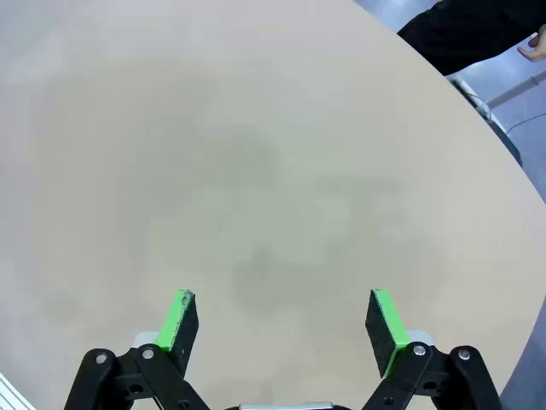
What's the range from the camera to the spot at [252, 287]? (Unit: mm) Answer: 255 millimetres
What's the range from the camera to the spot at [64, 153]? (Unit: mm) Answer: 239 millimetres
What's the range from the camera to the spot at [231, 382]? (Unit: mm) Answer: 242 millimetres
What's the range from the camera to the spot at [226, 101]? (Unit: mm) Answer: 271 millimetres
What's the range from the camera to the spot at [216, 217]? (Unit: mm) Answer: 257 millimetres
